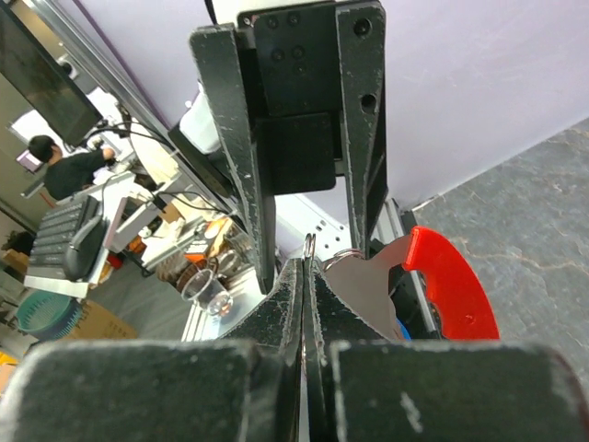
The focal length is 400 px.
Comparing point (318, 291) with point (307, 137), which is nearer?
point (318, 291)

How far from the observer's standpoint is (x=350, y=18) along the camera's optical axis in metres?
0.17

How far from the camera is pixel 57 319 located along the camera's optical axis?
255.1 cm

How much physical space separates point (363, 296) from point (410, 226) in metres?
0.63

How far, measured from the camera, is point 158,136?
76.0 centimetres

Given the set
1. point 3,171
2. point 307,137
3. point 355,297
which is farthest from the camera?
point 3,171

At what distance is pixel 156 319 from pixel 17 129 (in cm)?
282.5

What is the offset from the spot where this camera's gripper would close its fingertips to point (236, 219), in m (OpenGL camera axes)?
(-0.130, 0.021, -0.723)

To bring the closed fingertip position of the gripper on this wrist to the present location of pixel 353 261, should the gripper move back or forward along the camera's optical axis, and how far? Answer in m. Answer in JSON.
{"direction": "forward", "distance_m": 0.020}

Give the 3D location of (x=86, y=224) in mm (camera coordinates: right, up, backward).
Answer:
(-339, -5, -659)

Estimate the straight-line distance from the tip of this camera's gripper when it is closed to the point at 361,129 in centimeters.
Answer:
7.2

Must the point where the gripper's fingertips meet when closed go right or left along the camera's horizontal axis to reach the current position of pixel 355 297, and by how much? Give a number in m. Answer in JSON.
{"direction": "right", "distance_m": 0.022}

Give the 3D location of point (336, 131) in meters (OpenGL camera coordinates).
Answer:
(0.023, 0.049, -0.214)

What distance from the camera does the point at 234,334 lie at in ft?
0.27

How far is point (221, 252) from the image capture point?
3.610ft

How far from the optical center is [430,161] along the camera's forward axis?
0.81 m

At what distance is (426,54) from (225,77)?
0.61 m

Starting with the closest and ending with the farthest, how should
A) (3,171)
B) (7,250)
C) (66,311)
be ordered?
1. (66,311)
2. (3,171)
3. (7,250)

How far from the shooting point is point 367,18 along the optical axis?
170 millimetres

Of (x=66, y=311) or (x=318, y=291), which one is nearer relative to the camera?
(x=318, y=291)

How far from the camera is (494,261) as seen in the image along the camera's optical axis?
1.924 ft

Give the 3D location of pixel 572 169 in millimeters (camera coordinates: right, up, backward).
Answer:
(448, 82, -616)

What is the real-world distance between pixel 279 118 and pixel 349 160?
5.3 centimetres

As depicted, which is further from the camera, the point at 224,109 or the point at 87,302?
the point at 87,302

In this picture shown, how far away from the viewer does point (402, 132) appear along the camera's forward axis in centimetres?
77.3

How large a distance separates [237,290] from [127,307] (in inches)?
116.12

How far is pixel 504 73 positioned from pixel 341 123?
0.66m
